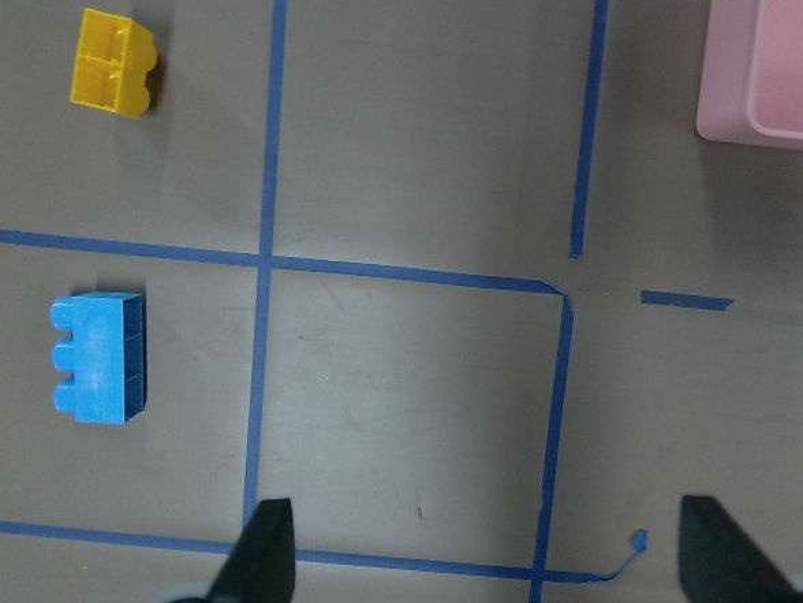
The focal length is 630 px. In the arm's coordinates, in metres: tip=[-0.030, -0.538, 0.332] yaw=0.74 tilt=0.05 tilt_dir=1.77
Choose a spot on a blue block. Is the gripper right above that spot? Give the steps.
Blue block: at (101, 356)
Going straight down, the gripper lands at: (448, 320)
Gap right in the image: about -0.257 m
Gap up in the image: about -0.016 m
Image right, in the arm's axes = (cos(yaw), sin(yaw)) = (cos(0.74), sin(0.74)) = (0.738, 0.674)
Image up, in the arm's axes = (-sin(yaw), cos(yaw)) = (-0.674, 0.738)
Move = gap right * image right + gap up * image up = -0.257 * (0.738, 0.674) + (-0.016) * (-0.674, 0.738) = (-0.179, -0.185) m
Target = tip + move = (-0.030, -0.538) + (-0.179, -0.185) = (-0.209, -0.723) m
Length of the move = sqrt((-0.179)^2 + (-0.185)^2) = 0.257 m
Lined up (within 0.02 m)? 0.257 >= 0.02, so no
